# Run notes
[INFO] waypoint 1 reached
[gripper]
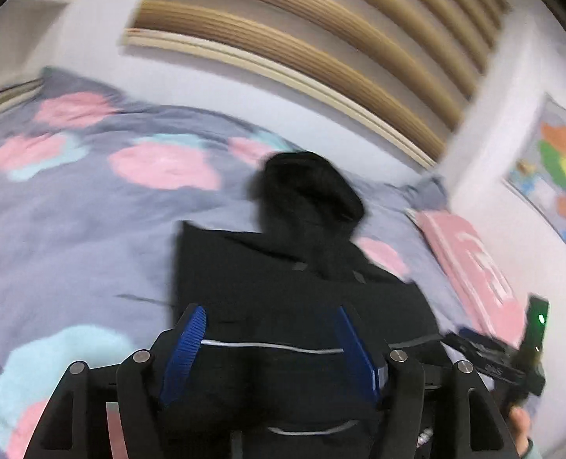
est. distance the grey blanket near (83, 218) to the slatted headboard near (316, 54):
30 in
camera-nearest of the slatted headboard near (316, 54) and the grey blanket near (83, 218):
The grey blanket
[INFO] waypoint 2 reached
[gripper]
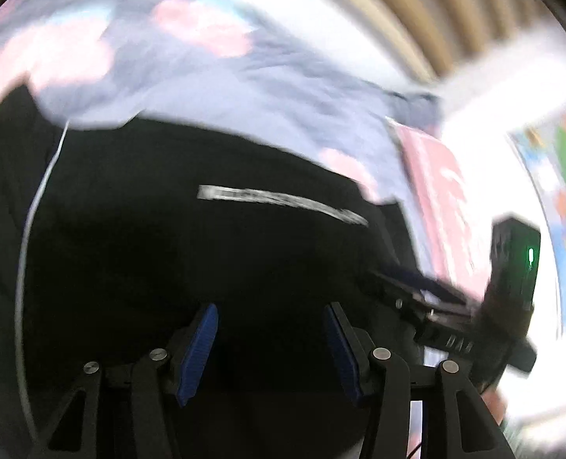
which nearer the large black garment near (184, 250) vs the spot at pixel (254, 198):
The large black garment near (184, 250)
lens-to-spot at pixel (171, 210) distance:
5 in
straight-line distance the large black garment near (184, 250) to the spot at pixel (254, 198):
2 in
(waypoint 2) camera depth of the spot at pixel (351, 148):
19 in
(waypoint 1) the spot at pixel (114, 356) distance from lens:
6 in
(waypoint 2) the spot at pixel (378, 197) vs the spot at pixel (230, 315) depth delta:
14 in
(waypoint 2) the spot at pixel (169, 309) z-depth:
4 in
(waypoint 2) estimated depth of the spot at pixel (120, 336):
4 in
